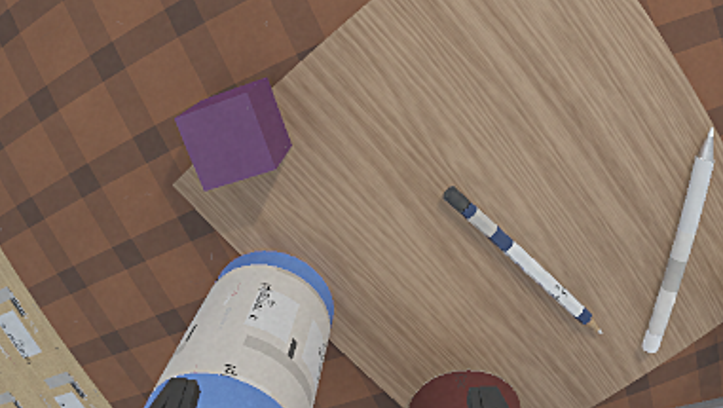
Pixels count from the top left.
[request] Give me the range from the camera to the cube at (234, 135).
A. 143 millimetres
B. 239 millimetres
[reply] B
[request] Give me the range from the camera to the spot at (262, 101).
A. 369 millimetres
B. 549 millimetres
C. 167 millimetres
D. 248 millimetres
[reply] D
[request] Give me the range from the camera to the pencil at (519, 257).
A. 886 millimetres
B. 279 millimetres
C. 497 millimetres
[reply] B
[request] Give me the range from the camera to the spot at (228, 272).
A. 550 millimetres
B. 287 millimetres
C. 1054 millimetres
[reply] B
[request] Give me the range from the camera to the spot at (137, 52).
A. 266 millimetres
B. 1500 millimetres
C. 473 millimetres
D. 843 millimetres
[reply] A
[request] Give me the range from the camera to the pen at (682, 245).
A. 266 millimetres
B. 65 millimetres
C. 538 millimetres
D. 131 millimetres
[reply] A
